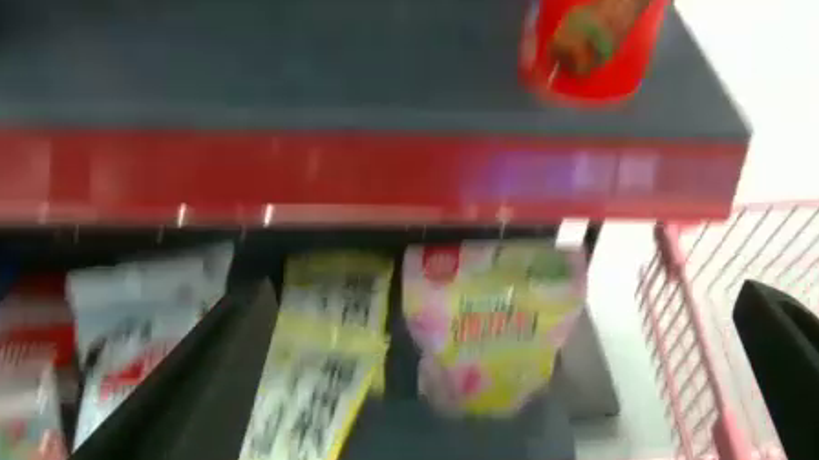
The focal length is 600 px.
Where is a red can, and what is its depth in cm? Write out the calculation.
Location: (591, 28)
Endpoints: (521, 48), (653, 48)
Apparent size = 653 - 521 = 132 px
Physical size ≈ 6.2 cm
Depth = focal length * physical size / apparent size = 600 * 6.2 / 132 = 28.2 cm
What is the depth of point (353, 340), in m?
0.68
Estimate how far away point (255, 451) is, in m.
0.59
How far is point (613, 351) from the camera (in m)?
1.37
